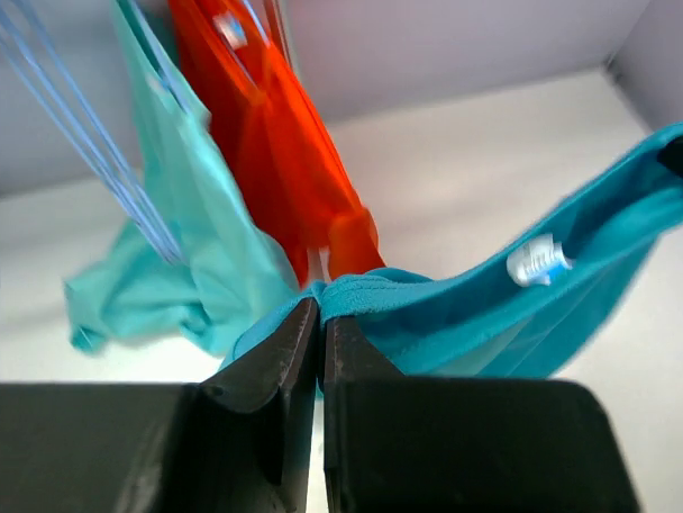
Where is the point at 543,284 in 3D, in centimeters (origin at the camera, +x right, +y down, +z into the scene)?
(9.3, 1.3, 20.2)

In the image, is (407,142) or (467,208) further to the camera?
(407,142)

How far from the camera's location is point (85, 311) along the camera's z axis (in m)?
0.547

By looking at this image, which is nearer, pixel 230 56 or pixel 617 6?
pixel 230 56

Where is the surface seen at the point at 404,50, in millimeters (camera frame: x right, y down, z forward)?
(101, -327, 696)

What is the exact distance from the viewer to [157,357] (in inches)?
23.01

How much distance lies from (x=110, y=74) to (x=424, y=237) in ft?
1.620

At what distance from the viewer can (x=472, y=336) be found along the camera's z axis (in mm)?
183

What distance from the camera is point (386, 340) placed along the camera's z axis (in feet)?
0.560

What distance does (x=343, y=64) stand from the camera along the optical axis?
2.274ft

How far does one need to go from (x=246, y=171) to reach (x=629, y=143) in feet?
2.081

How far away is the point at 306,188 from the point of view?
398mm

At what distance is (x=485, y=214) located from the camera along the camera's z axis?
0.668m

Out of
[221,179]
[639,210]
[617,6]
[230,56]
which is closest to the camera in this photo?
[639,210]

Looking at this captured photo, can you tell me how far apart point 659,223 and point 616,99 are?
2.255 ft

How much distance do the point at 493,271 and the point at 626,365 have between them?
0.494m

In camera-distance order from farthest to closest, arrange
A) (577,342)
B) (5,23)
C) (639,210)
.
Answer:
(5,23), (577,342), (639,210)

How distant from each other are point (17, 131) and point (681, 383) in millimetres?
977

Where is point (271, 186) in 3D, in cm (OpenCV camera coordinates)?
(-7.2, -7.2, 45.4)

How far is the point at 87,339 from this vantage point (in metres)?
0.578

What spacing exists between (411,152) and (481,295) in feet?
1.853

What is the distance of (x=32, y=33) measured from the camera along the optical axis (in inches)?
20.54

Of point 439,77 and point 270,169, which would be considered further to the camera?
point 439,77
